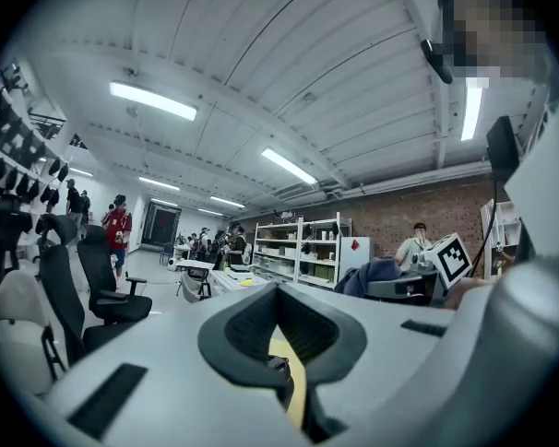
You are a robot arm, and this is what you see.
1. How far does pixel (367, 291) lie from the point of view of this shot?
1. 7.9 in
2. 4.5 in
1
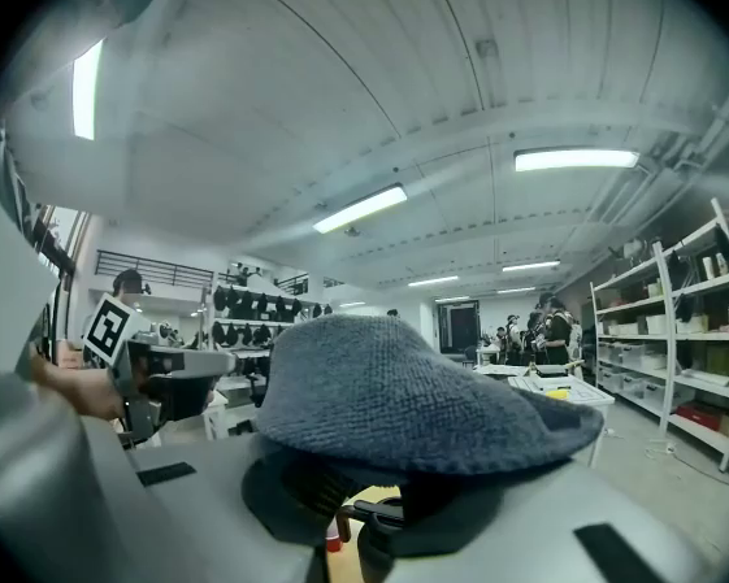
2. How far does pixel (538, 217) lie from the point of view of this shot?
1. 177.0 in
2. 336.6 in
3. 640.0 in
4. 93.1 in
4
